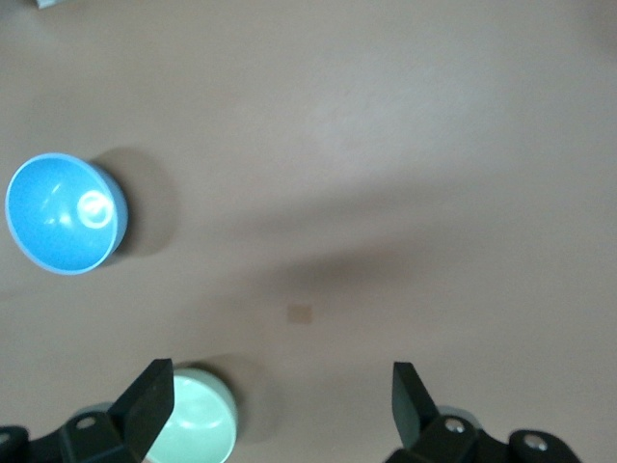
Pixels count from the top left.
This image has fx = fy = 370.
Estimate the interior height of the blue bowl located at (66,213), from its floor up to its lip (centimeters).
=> 5cm
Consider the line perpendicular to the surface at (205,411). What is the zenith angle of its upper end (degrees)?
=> 1°
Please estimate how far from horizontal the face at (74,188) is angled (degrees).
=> 23°
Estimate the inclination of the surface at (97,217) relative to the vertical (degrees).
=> 85°
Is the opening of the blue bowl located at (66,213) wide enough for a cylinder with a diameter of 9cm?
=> yes
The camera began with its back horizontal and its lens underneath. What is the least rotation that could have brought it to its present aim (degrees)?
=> 14°
